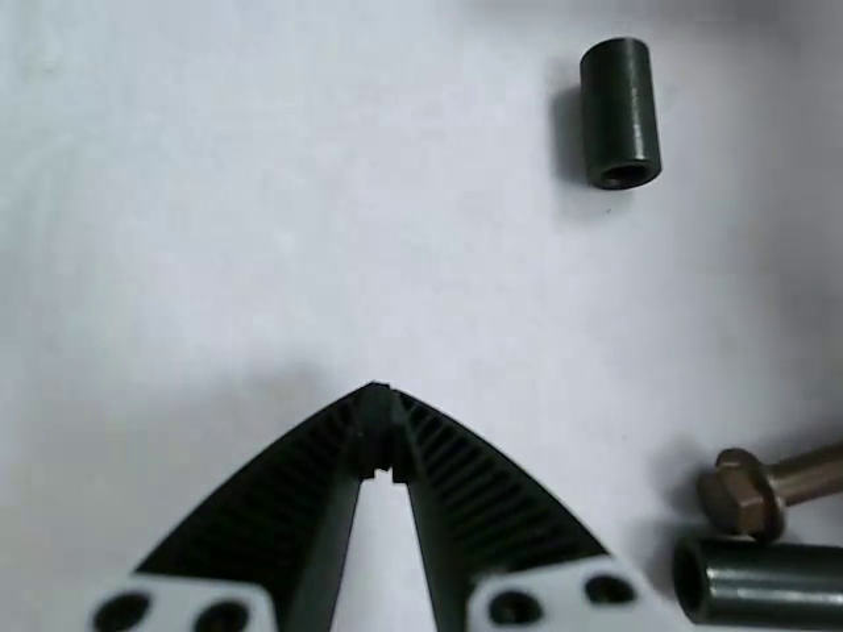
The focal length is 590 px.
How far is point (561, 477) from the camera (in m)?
0.14
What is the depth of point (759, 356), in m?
0.15
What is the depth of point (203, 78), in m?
0.17
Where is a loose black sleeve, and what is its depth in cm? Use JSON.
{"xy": [618, 112], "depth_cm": 15.3}
